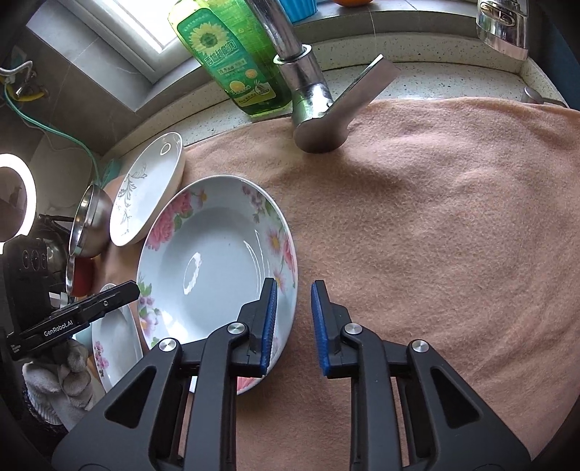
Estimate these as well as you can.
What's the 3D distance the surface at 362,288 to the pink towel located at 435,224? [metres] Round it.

0.07 metres

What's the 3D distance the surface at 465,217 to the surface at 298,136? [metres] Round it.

0.14 metres

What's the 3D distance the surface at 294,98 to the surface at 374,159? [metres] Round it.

0.09 metres

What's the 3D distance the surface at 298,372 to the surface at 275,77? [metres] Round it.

0.31 metres

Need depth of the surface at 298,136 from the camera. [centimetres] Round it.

16 centimetres

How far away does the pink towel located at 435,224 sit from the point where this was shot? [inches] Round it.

5 inches

